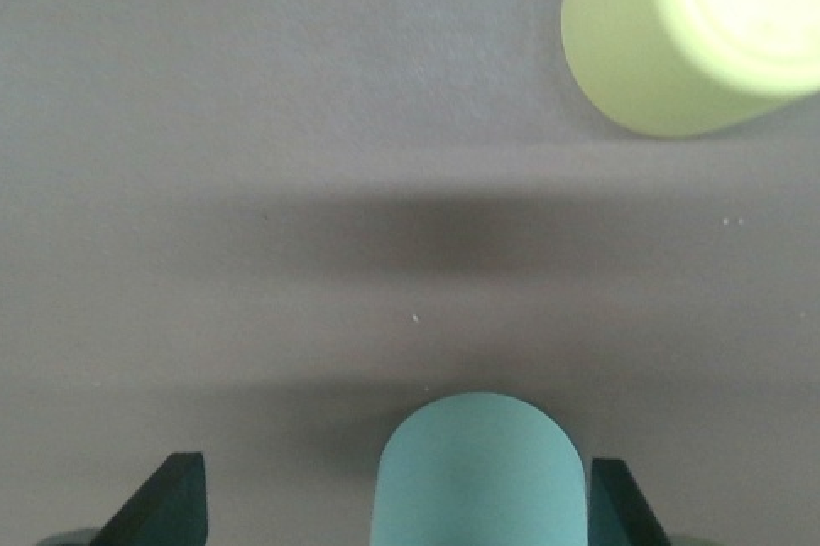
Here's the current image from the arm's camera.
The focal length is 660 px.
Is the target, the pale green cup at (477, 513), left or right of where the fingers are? Right, as far as I can tell.
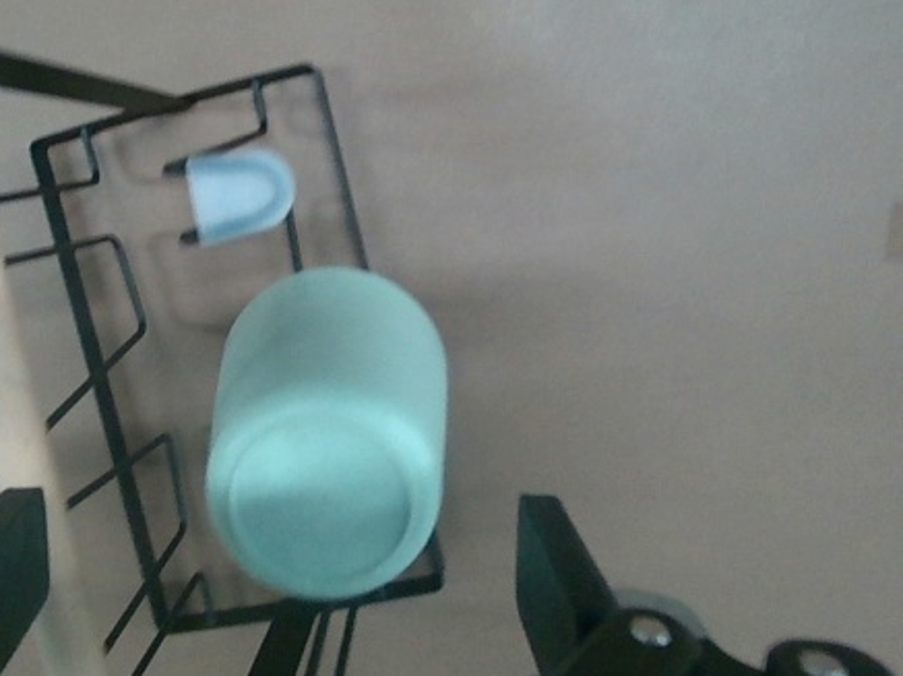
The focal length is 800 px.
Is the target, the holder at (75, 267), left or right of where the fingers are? Left, as far as I can tell.
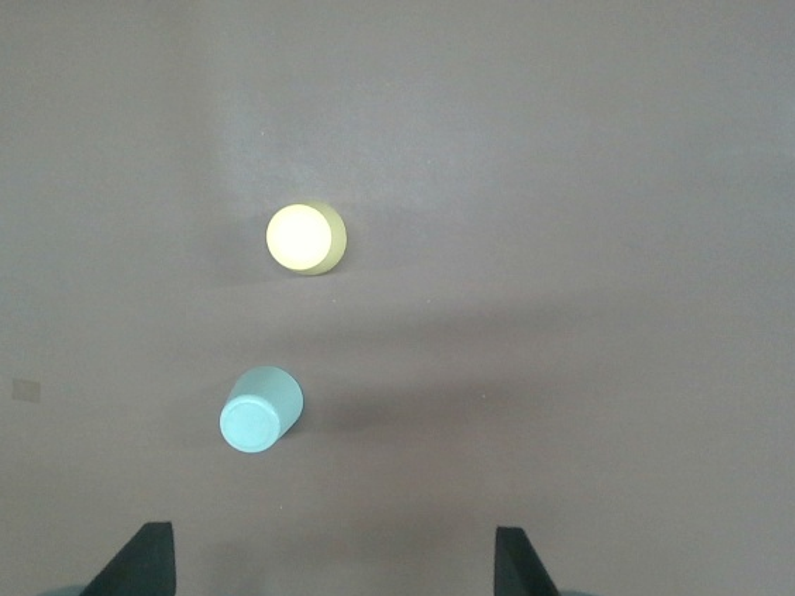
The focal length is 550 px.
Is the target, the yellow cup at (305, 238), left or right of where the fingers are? Left, as far as I can tell.
